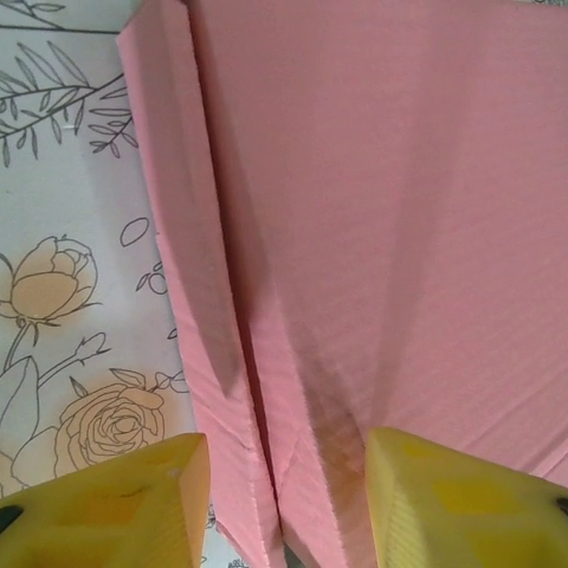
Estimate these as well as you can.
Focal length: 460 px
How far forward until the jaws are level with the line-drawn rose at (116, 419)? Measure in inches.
0.6 in
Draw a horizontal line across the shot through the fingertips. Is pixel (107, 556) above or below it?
below
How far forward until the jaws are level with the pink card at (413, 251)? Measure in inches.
1.1 in
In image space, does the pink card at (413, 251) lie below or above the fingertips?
above
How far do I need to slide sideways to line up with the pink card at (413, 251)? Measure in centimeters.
2.9 cm right
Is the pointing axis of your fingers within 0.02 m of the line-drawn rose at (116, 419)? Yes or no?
no
